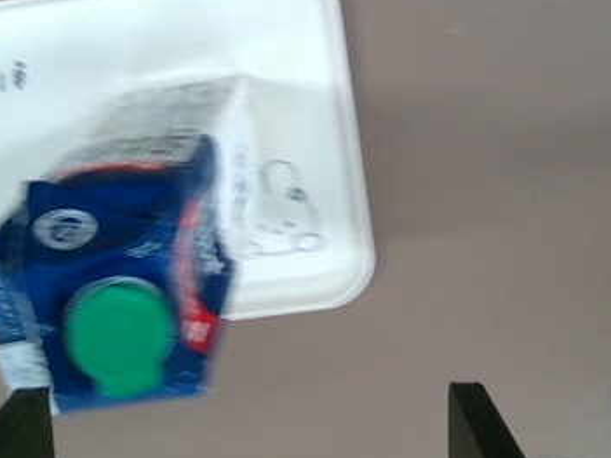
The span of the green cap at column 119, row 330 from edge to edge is 3.4 cm.
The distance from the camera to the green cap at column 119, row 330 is 21.1 cm.
